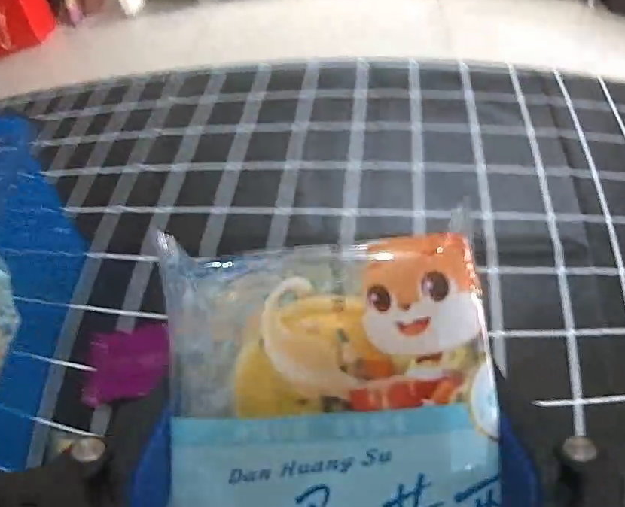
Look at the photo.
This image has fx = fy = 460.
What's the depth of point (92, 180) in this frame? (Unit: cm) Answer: That's 39.4 cm.
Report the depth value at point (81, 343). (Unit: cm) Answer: 30.3 cm.
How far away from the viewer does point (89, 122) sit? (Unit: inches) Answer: I'd estimate 17.6 in.
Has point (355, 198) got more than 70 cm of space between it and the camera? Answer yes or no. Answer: no
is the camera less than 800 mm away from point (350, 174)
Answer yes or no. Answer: yes
